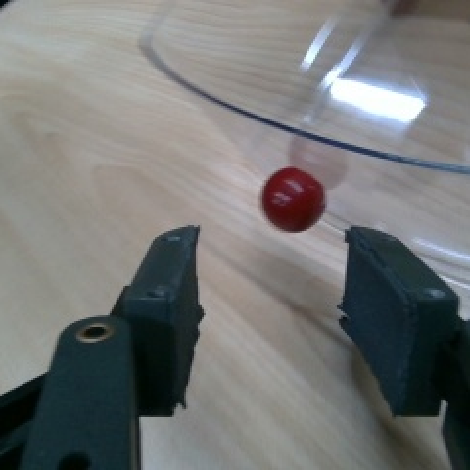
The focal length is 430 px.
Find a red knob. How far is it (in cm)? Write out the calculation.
Location: (292, 198)
Edge pixels: (270, 177), (315, 222)
Apparent span = sqrt((315 - 270)**2 + (222 - 177)**2) = 64 px
True span ~ 1.6 cm
Depth = focal length * true span / apparent span = 430 * 1.6 / 64 = 10.8 cm
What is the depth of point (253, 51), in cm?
21.3
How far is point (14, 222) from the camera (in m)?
0.207
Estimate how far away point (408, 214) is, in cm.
13.2
